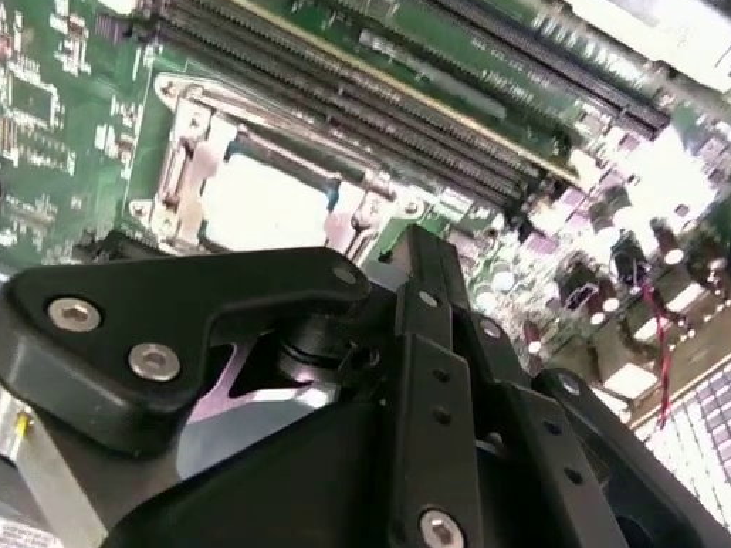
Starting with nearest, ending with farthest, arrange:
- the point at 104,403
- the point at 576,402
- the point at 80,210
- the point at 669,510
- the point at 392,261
the point at 104,403
the point at 669,510
the point at 576,402
the point at 392,261
the point at 80,210

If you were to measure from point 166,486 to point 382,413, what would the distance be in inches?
1.27

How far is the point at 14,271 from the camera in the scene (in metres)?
0.264

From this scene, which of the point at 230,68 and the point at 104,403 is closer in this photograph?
the point at 104,403

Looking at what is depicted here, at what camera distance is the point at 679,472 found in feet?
0.623

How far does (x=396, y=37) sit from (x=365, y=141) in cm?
3.6

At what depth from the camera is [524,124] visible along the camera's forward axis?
17.2 cm

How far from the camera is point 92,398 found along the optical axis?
6.7 centimetres

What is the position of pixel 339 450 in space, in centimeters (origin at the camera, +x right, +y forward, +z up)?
(-0.4, 7.7, -2.5)

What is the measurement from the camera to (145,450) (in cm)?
7.2

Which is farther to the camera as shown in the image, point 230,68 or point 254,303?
point 230,68

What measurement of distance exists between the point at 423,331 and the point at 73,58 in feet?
0.548

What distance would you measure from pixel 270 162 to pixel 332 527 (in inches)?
6.24

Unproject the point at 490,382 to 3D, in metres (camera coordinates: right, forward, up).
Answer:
(0.023, 0.104, -0.020)

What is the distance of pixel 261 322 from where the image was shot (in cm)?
9.8

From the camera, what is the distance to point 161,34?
0.597 feet

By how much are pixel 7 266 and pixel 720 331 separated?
11.92 inches

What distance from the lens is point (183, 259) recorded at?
3.69 inches

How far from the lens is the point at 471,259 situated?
22.4 cm

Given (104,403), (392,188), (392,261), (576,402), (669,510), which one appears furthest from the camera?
(392,188)

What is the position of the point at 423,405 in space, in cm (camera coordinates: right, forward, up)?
(0.9, 8.2, -1.9)
